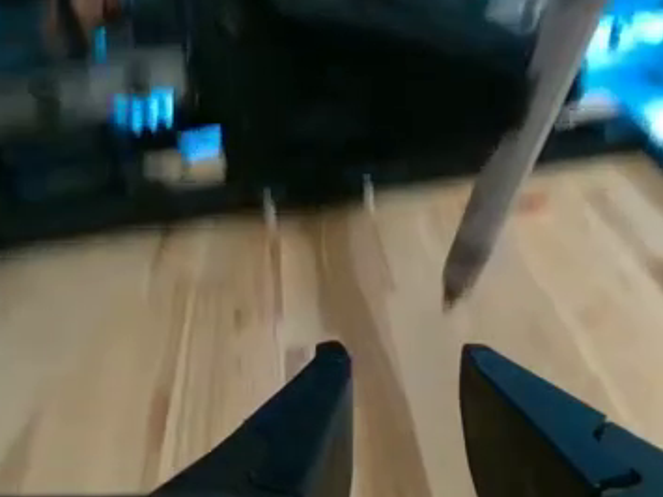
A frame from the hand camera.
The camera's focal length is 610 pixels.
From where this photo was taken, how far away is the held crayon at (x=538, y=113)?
approximately 4.0 inches
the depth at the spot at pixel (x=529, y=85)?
approximately 3.8 inches
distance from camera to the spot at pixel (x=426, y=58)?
approximately 4.3 inches
